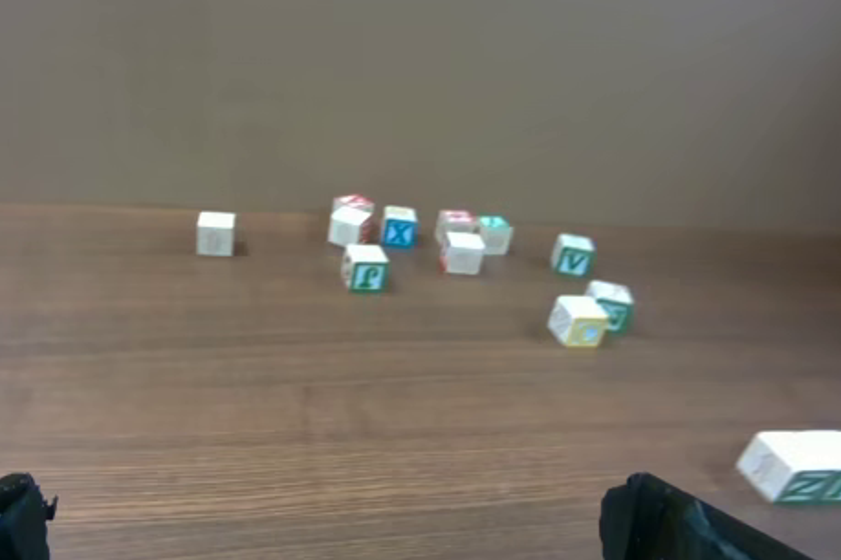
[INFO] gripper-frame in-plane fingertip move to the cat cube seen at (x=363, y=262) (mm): right 22 / down 120
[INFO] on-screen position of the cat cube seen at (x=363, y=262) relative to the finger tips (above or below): above
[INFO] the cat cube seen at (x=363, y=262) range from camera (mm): 490
